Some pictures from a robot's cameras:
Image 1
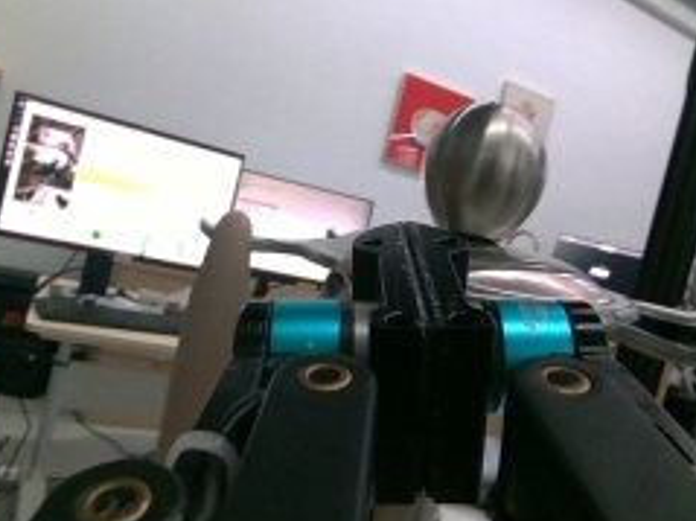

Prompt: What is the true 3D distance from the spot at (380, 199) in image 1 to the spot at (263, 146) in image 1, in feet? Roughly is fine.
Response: 2 ft

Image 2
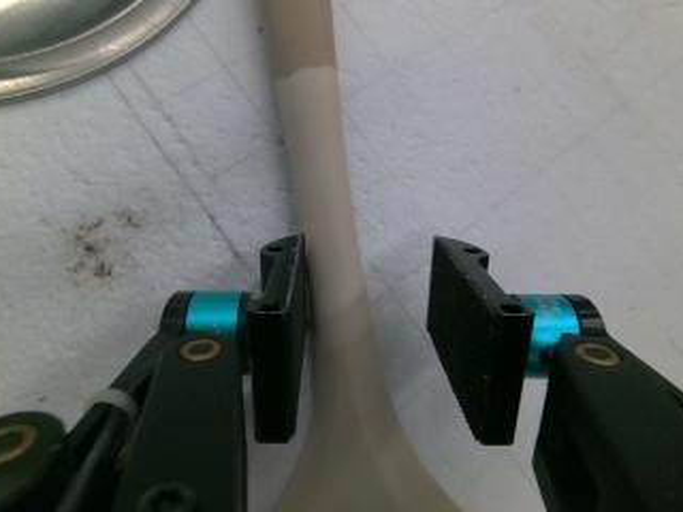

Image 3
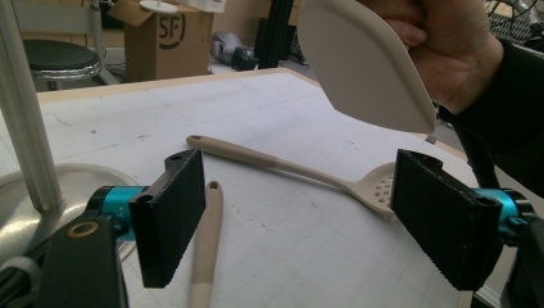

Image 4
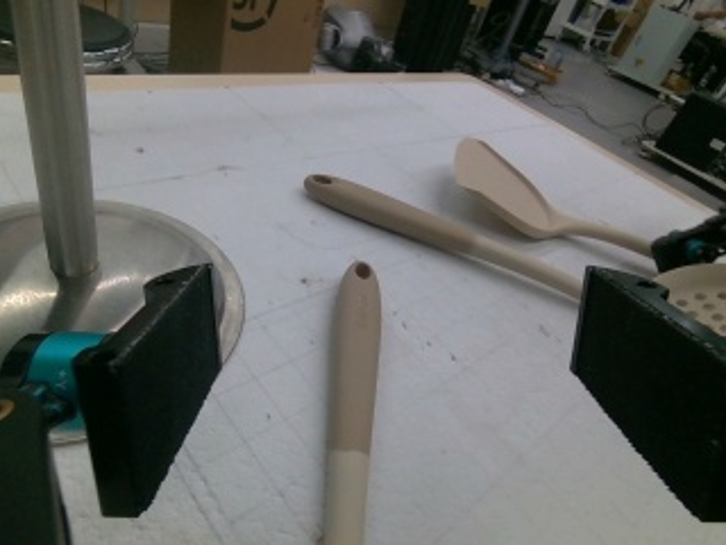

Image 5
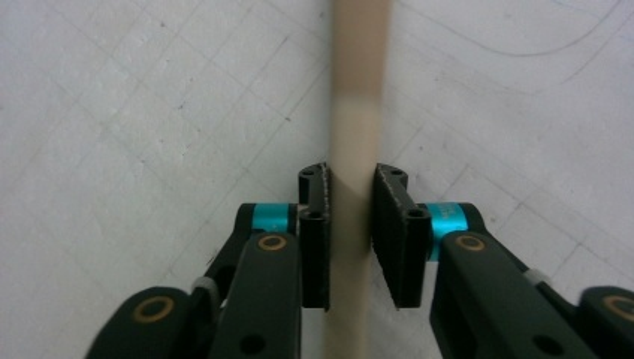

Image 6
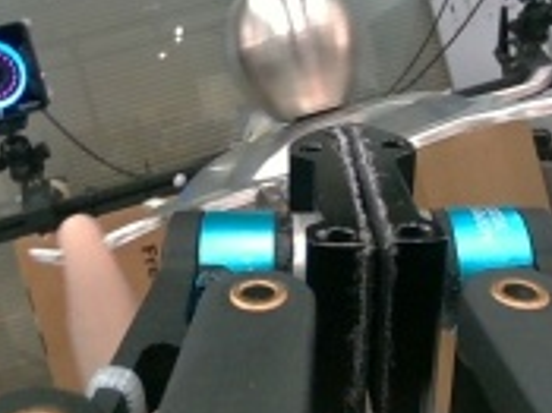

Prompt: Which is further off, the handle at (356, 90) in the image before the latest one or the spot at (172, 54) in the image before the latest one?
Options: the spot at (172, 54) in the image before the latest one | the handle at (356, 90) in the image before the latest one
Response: the spot at (172, 54) in the image before the latest one

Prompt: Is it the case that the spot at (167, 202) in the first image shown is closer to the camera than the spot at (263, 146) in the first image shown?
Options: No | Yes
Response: Yes

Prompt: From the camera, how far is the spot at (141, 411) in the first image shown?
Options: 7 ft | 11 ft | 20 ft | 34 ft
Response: 7 ft

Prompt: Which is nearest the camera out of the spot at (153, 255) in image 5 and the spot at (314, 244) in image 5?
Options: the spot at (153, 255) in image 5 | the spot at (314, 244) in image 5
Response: the spot at (314, 244) in image 5

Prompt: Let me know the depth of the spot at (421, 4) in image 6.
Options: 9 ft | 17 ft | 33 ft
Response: 9 ft

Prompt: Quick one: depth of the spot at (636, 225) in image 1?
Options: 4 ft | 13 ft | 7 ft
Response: 13 ft

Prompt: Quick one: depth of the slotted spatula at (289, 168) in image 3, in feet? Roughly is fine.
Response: 1 ft

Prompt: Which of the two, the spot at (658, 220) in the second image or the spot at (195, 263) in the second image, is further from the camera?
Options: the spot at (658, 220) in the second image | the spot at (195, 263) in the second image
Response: the spot at (658, 220) in the second image

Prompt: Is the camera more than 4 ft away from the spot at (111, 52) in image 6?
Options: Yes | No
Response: Yes

